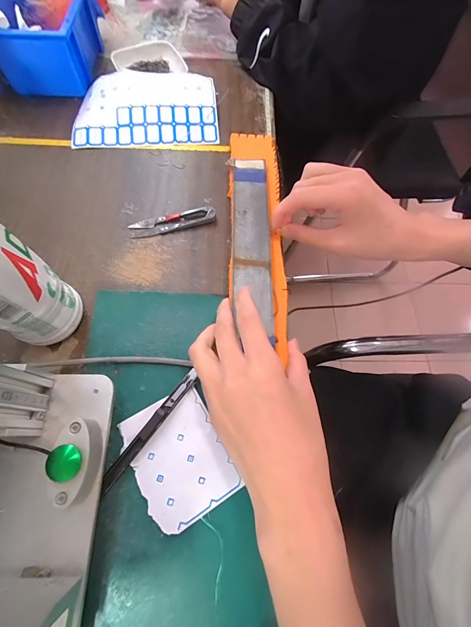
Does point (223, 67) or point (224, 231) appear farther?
point (223, 67)

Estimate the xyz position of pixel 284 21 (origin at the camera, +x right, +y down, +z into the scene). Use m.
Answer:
(0.074, -0.438, 0.438)

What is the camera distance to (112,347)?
28.9 cm

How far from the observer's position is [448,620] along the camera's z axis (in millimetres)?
226

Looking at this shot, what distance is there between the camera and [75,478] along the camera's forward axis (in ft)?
0.68

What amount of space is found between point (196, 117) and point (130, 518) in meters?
0.48

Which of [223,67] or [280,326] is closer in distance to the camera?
[280,326]

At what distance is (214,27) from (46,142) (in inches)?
14.63

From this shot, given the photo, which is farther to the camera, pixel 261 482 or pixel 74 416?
pixel 74 416

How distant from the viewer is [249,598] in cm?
21.9

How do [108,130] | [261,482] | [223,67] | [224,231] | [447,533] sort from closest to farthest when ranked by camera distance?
[261,482]
[447,533]
[224,231]
[108,130]
[223,67]

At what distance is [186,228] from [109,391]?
0.667 feet

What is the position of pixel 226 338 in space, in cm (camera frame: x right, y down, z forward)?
(-0.8, 2.1, 24.9)

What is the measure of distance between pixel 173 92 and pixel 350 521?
605 millimetres

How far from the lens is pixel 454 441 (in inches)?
12.50

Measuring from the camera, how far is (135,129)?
0.40m

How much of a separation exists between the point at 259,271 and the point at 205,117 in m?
0.27

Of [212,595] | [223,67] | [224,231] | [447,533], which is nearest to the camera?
[212,595]

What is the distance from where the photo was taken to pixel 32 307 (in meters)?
0.23

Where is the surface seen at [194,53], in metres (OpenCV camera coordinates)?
(-0.068, -0.435, 0.488)

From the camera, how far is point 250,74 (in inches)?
18.53

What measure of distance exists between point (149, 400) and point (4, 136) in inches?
16.46

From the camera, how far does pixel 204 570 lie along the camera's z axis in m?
0.23
